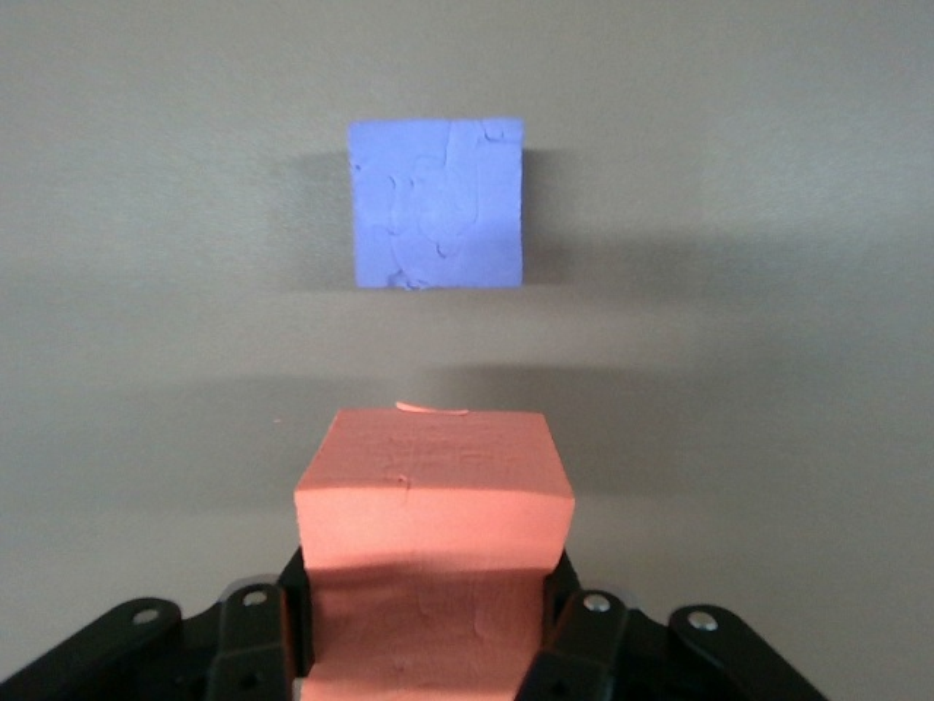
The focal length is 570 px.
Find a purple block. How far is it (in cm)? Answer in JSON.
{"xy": [435, 181], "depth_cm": 19.9}
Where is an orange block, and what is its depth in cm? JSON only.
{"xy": [435, 514], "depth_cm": 12.4}
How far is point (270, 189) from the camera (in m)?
0.26
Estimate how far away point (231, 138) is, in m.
0.25
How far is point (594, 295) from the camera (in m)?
0.27
